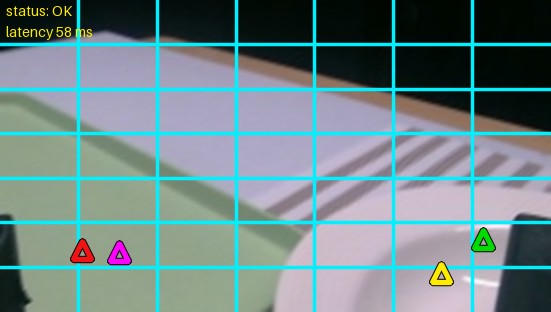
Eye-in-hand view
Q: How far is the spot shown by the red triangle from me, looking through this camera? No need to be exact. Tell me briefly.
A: 10 in, roughly.
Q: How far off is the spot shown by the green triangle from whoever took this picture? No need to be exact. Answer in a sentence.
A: It's roughly 10 in from the lens.
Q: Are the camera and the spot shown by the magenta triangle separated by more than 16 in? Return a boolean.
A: false
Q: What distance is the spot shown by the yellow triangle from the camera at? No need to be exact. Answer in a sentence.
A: Its depth is about 10 in.
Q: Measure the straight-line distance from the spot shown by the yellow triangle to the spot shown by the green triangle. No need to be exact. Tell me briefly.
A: 1 in
